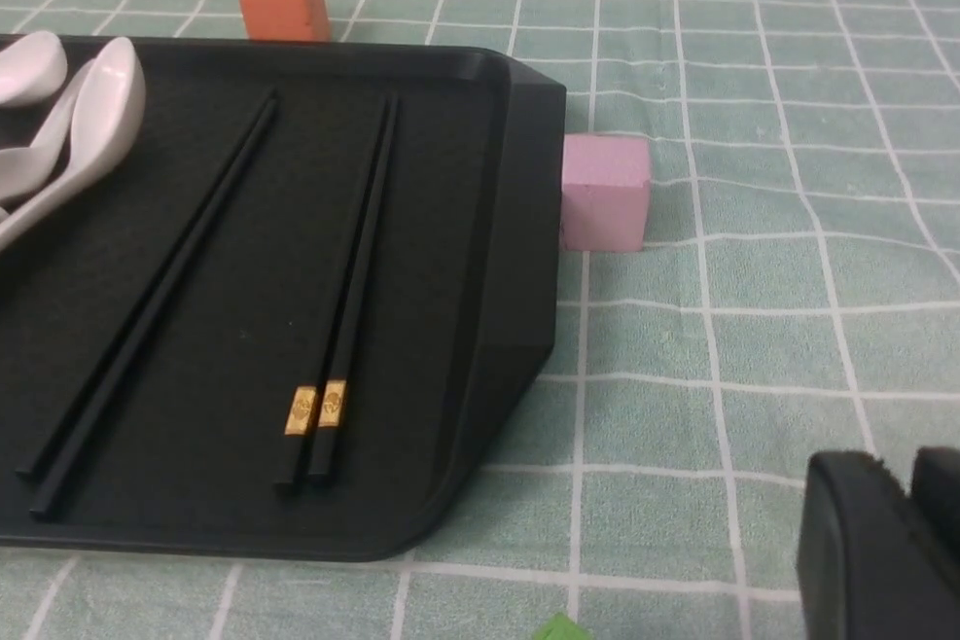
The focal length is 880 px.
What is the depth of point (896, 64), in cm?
48.6
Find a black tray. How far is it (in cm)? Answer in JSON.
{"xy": [170, 485], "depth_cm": 27.1}
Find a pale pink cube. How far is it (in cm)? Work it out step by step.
Pixel: (607, 179)
Edges: (603, 251), (608, 136)
Apparent size = sqrt((608 - 603)**2 + (251 - 136)**2) = 115 px
Actual size ~ 4.8 cm
Distance = focal length * actual size / apparent size = 880 * 4.8 / 115 = 36.7 cm
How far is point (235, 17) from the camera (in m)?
0.536
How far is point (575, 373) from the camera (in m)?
0.308
